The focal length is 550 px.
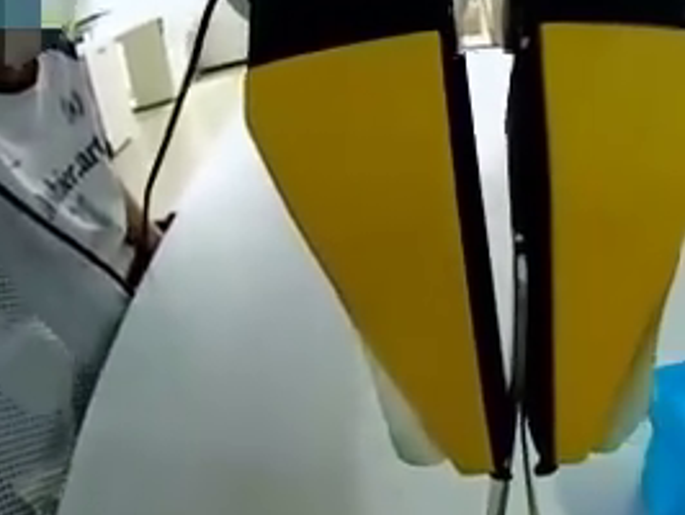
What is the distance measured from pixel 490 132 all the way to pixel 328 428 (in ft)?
1.08

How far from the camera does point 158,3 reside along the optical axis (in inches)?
156.87

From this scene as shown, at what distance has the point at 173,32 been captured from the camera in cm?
401.3

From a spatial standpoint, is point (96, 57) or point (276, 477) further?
point (96, 57)

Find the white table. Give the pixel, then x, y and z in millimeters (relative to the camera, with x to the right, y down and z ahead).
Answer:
[258,498], at (-37, 89, 196)

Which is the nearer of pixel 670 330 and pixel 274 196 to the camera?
pixel 670 330

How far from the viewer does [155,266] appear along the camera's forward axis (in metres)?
0.36

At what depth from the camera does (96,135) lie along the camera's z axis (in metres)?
0.84

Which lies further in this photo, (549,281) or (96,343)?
(96,343)

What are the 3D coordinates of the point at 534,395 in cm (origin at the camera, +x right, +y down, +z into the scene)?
(2.0, 1.5, 5.5)

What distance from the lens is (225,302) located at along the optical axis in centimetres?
30.9

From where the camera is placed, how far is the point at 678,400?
12.6 cm

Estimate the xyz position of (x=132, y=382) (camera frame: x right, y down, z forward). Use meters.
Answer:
(-0.114, 0.059, 0.269)

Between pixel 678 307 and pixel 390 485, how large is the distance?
0.17 metres

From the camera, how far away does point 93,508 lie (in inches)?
8.14

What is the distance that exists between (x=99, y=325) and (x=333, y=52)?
1.006 ft

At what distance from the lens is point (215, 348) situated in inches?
10.90

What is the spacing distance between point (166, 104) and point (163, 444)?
14.247 feet
